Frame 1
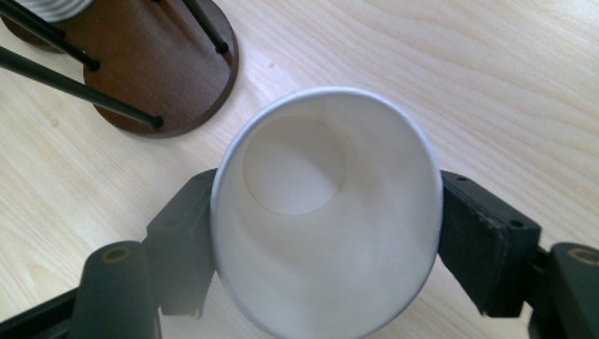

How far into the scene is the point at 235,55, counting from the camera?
20.0cm

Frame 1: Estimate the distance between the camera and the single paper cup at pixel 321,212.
16.1cm

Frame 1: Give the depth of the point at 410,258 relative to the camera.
9.3cm

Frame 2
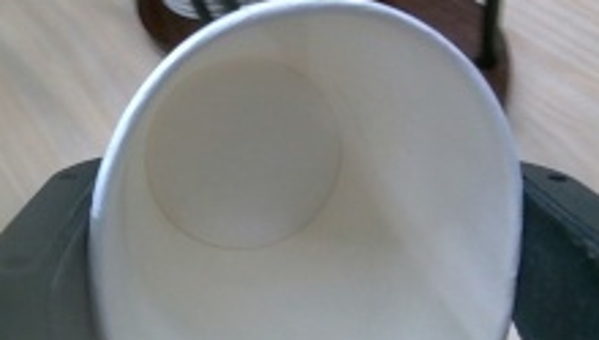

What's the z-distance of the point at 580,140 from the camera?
22.1cm

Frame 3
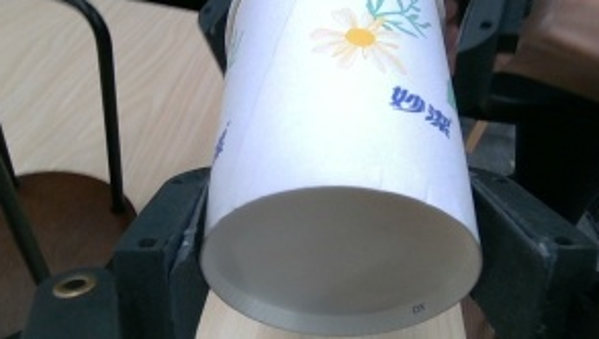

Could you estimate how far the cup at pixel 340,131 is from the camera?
6.8cm

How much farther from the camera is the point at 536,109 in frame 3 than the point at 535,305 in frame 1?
28.8cm

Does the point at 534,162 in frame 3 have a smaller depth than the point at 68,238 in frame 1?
No

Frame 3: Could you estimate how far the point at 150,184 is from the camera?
28.4cm

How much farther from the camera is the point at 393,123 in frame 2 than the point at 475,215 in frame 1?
4.0cm

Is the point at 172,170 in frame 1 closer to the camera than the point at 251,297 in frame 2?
No

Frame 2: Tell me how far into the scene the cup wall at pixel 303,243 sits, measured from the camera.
15.4cm

